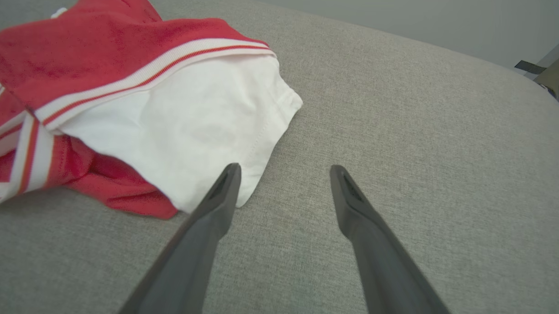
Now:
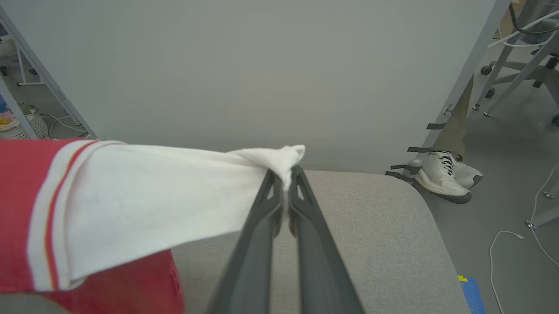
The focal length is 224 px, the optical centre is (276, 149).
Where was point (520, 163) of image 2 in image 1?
out of view
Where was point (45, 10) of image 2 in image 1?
out of view
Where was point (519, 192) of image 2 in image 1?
out of view
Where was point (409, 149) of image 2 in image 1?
[520, 64]
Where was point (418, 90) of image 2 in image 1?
out of view
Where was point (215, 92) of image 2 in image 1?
out of view
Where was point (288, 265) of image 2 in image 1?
[425, 124]
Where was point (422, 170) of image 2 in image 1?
hidden
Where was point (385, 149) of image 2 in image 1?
[491, 57]
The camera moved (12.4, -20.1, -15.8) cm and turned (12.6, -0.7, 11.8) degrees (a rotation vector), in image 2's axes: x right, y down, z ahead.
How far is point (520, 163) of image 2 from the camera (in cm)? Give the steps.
Match in image 1: out of view, so can't triangulate
Depth by eye ~ 102.9 cm
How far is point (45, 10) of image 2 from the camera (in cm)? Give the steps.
Match in image 1: out of view, so can't triangulate
Depth by eye ~ 52.6 cm
